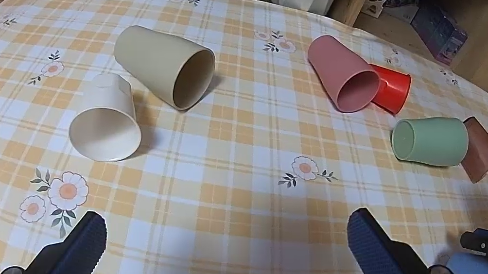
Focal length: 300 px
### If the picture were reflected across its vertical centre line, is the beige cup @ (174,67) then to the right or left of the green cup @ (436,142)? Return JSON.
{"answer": "right"}

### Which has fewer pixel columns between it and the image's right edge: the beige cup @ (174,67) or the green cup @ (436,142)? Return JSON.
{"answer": "the green cup"}

